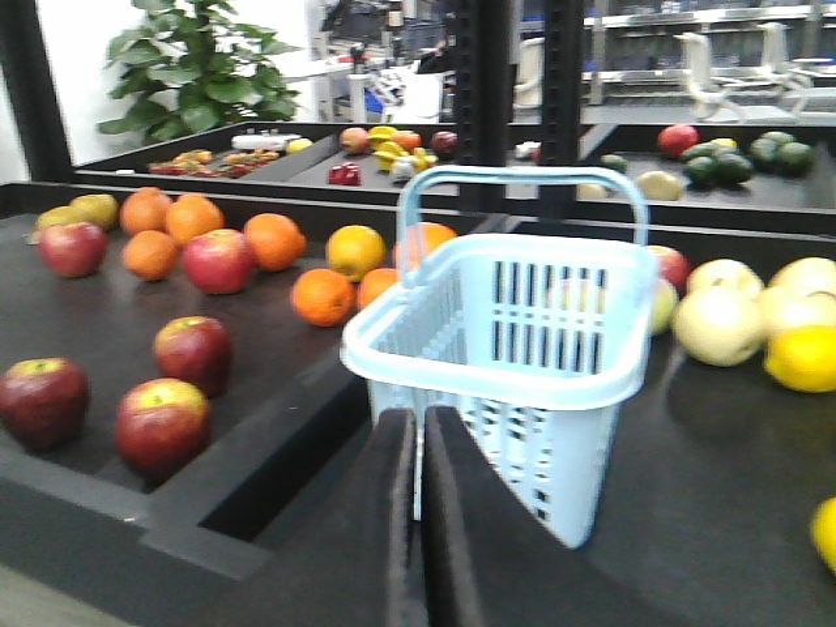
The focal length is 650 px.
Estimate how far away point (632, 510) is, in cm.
49.2
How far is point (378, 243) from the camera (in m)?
0.950
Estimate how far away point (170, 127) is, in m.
2.904
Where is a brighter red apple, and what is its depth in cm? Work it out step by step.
Position in the image: (192, 346)
Edges: (159, 331), (231, 367)
Apparent size = √((231 - 159)² + (367 - 331)²) = 80 px
True size ≈ 7.9 cm
Distance from the camera = focal length · true size / apparent size = 650 · 7.9 / 80 = 64.2 cm
